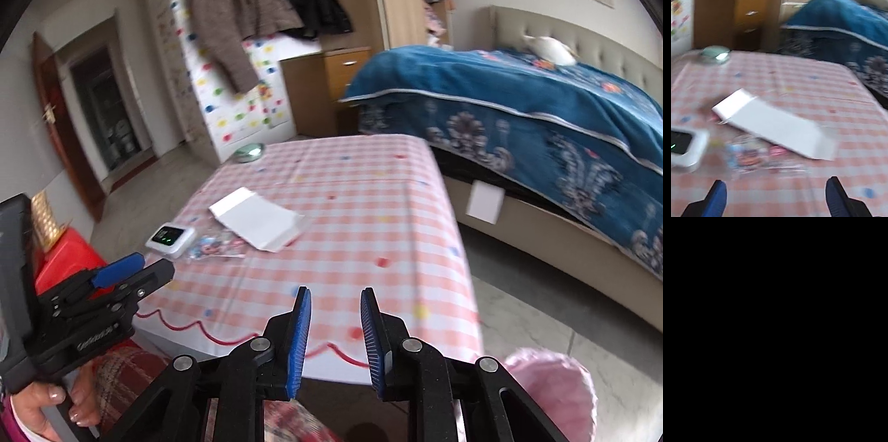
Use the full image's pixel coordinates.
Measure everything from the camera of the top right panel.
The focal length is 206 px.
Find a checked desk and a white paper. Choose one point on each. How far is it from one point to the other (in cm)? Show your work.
Checked desk: pixel (876, 149), depth ~ 27.6 cm
White paper: pixel (776, 124), depth ~ 27.9 cm
Offset in the image plane ~ 15.1 cm
Depth offset = 27.9 - 27.6 = 0.3 cm
Distance = sqrt(offset in the image plane**2 + depth offset**2) = sqrt(15.1**2 + 0.3**2) = 15.1 cm
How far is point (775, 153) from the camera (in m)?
0.24
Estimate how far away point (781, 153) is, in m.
0.24
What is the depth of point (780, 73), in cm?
41.5
